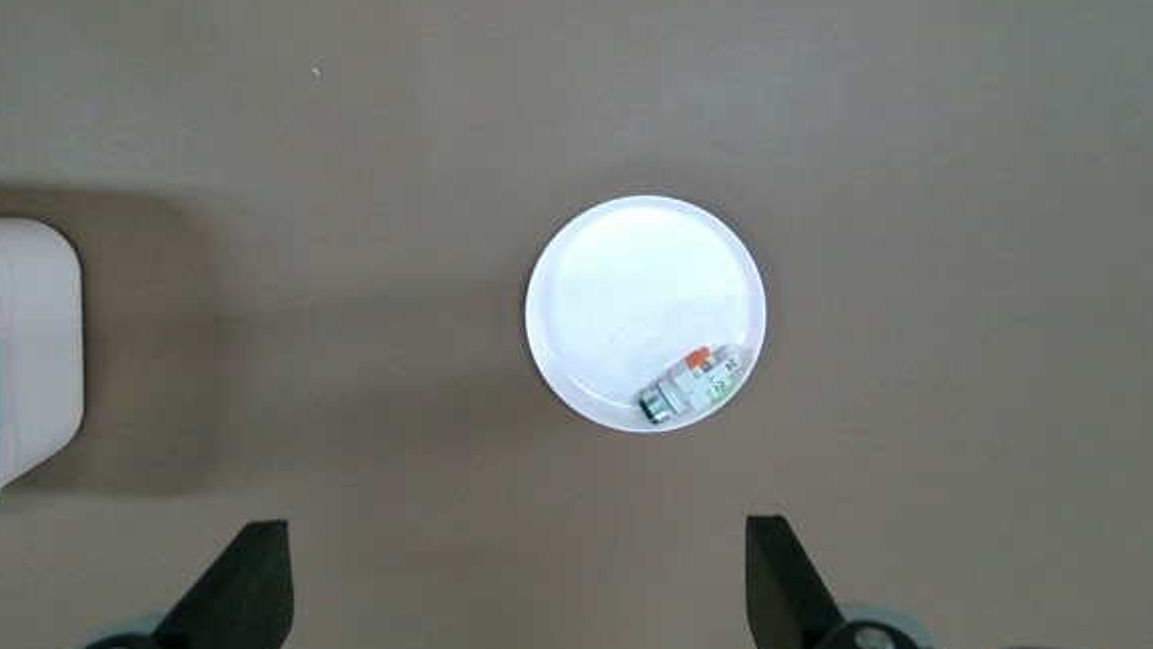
Prompt: I'd like to know the width of the plate @ (x=642, y=282).
[A] 184 mm [B] 296 mm
Response: [A] 184 mm

